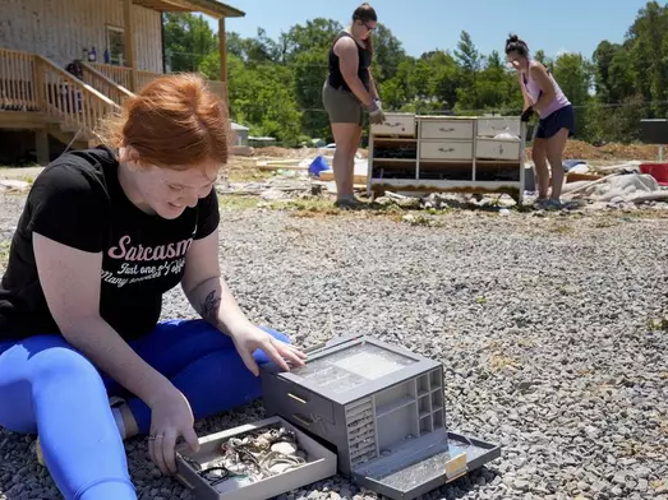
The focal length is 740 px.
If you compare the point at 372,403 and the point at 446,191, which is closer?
the point at 372,403

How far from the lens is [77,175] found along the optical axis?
1919 millimetres

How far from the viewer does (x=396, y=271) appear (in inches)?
182

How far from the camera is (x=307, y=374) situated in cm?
212

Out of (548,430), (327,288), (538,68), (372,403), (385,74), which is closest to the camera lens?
(372,403)

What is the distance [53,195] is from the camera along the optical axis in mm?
1880

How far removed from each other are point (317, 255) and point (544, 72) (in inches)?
138

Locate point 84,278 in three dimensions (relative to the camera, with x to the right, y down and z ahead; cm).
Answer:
(-65, 8, 194)

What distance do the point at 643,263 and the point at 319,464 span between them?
3477 millimetres

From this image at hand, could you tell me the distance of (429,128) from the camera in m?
7.99

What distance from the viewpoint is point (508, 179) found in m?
8.10

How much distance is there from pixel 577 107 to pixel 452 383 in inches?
1852

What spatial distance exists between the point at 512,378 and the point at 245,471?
3.92 feet

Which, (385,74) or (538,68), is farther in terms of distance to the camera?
(385,74)

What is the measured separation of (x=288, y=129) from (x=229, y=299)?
43.4 meters

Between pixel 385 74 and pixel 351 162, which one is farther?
pixel 385 74

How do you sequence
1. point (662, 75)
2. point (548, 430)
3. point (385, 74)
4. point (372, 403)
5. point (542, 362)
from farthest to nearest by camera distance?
point (385, 74)
point (662, 75)
point (542, 362)
point (548, 430)
point (372, 403)

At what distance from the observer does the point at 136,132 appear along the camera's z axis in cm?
187

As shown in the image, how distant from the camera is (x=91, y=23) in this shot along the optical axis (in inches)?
626

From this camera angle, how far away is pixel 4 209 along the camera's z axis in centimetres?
724

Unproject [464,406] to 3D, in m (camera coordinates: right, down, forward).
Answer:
(0.44, 0.53, 2.52)

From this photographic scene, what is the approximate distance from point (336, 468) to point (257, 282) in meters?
2.48

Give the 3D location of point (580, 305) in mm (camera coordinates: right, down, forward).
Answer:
(1225, 276, 3711)
